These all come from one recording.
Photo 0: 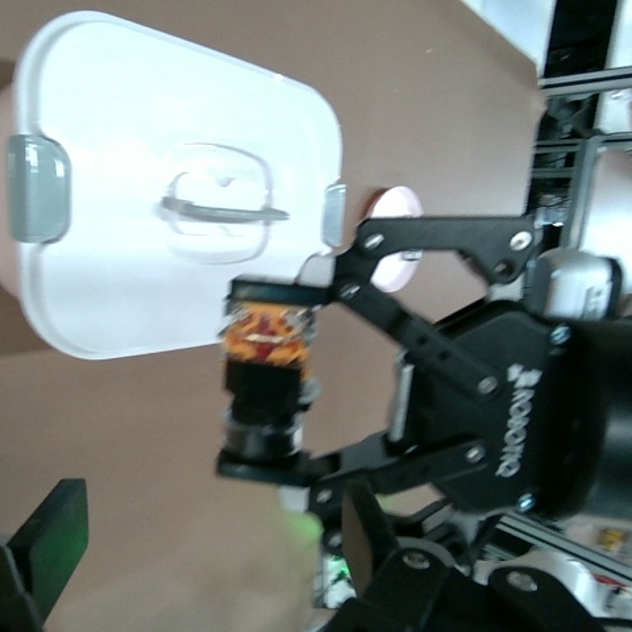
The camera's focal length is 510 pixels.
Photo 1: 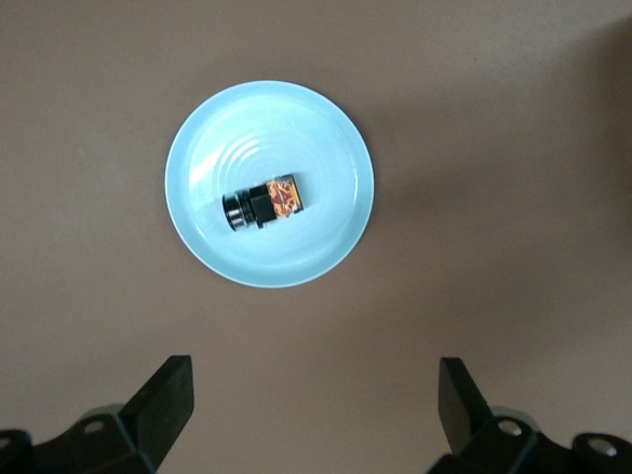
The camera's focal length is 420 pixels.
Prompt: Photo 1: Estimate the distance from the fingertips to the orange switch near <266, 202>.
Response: 225 mm from the fingertips.

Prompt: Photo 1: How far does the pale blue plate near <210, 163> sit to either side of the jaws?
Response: Something like 110 mm to the left.

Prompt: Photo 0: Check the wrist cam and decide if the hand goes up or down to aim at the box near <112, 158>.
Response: Shift up, then it points at the box near <112, 158>.

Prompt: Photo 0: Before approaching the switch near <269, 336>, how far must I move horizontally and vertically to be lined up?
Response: That's 18 mm to the right and 57 mm up.

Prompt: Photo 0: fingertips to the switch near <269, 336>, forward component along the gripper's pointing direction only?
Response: Something like 10 mm.

